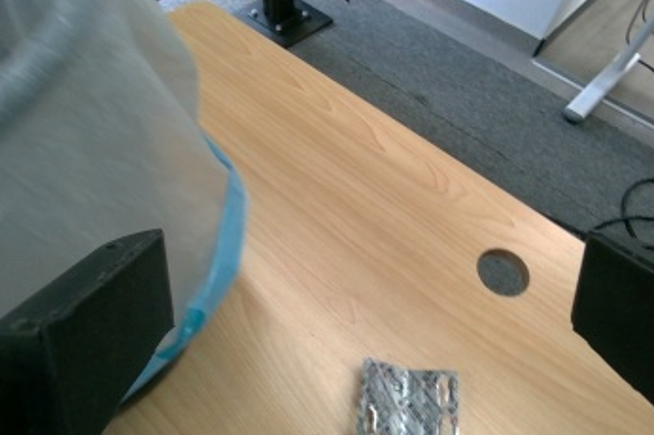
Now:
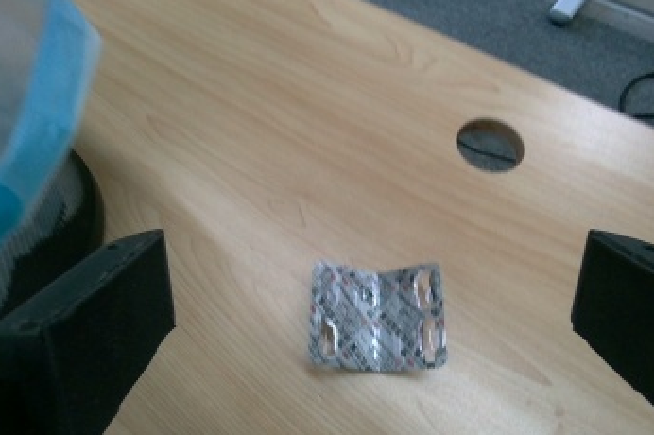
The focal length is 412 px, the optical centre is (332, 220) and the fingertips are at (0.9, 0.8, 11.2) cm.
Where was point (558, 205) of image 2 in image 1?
[552, 330]
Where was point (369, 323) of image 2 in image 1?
[399, 410]
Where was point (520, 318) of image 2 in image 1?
[514, 421]
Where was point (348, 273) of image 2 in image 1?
[387, 368]
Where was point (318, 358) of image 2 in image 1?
out of view
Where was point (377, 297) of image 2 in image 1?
[406, 390]
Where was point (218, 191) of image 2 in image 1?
[288, 284]
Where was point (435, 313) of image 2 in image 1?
[451, 411]
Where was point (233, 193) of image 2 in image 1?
[300, 287]
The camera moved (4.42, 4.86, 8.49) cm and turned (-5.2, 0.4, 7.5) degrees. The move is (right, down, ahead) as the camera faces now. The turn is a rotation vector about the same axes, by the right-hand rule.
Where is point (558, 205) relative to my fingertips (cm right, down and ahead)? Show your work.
Same point in image 1: (552, 330)
Lens distortion: small
With the camera's turn undone = (552, 330) rotated by (5.2, -0.4, -7.5) degrees = (555, 262)
Disparity in y = 262 - 205 = 57 px
Pixels from centre = 262 - 220 = 42 px
Depth = (focal length * move down - pixels from centre * move ahead) / disparity = (412 * 4.86 - 42 * 8.49) / 57 = (2002.32 - 356.58) / 57 = 1645.74 / 57 = 28.9 cm
Right of the camera = (x - centre x) * depth / focal length = (558 - 332) * 28.9 / 412 = 15.9 cm
Down from the camera = (y - centre y) * depth / focal length = (205 - 220) * 28.9 / 412 = -1.1 cm
From the fingertips = (right, down, depth) - fingertips = (15.9, -1.1, 28.9) - (0.9, 0.8, 11.2) = (15.0, -1.9, 17.7) cm
Between the fingers? no
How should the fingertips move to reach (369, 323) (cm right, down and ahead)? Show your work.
Same point in image 1: (399, 410)
Lens distortion: small
With the camera's turn undone = (399, 410) rotated by (5.2, -0.4, -7.5) degrees = (415, 357)
Disparity in x = 415 - 369 = 46 px
Pixels from centre = 415 - 332 = 83 px
Depth = (focal length * move right - pixels from centre * move ahead) / disparity = (412 * 4.42 - 83 * 8.49) / 46 = (1821.04 - 704.67) / 46 = 1116.37 / 46 = 24.3 cm
Right of the camera = (x - centre x) * depth / focal length = (369 - 332) * 24.3 / 412 = 2.2 cm
Down from the camera = (y - centre y) * depth / focal length = (323 - 220) * 24.3 / 412 = 6.1 cm
From the fingertips = (right, down, depth) - fingertips = (2.2, 6.1, 24.3) - (0.9, 0.8, 11.2) = (1.3, 5.3, 13.1) cm
Between the fingers? no
